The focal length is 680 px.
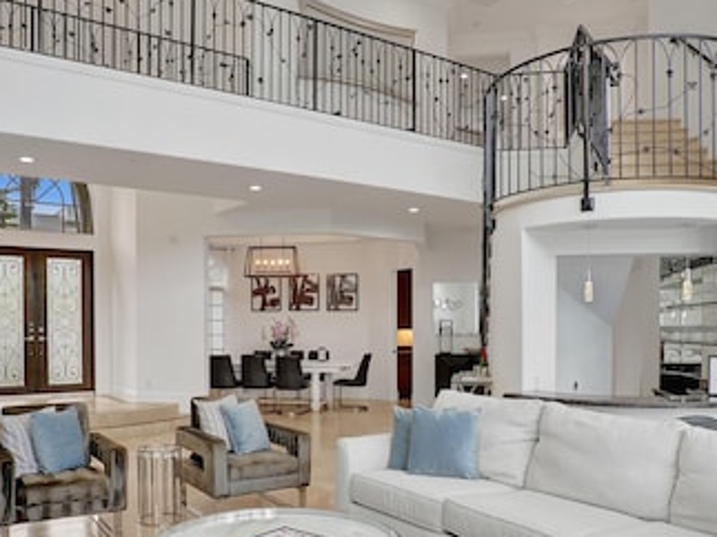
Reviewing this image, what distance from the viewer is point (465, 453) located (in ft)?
12.4

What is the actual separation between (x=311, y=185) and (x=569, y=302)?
9.63 ft

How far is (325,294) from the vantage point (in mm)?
12341

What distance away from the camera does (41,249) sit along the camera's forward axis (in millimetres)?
10029

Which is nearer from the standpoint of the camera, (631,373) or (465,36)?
(631,373)

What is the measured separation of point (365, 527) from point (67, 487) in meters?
1.86

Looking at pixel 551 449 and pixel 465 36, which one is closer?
pixel 551 449

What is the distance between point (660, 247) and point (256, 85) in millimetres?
4688

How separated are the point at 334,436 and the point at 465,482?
4.65 meters

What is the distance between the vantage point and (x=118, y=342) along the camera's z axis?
33.3ft

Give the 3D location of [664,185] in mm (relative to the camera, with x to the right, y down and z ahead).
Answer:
(2385, -633, 5460)

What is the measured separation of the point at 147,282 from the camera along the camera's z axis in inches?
384

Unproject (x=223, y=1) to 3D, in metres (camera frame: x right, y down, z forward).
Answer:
(-1.70, -3.30, 8.77)

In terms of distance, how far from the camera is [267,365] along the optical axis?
11468 millimetres

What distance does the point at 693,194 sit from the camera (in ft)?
18.0

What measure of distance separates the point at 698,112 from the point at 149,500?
20.2 ft

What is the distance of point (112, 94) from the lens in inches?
219

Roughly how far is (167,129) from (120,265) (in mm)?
4993

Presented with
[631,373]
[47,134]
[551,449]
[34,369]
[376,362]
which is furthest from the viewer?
[376,362]

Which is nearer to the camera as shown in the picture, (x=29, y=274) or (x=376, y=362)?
(x=29, y=274)

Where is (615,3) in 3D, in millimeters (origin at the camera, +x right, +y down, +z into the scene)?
(3607, -3690, 10019)

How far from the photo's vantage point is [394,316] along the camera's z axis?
38.7 feet

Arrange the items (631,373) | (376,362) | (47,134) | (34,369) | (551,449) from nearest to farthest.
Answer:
1. (551,449)
2. (47,134)
3. (631,373)
4. (34,369)
5. (376,362)
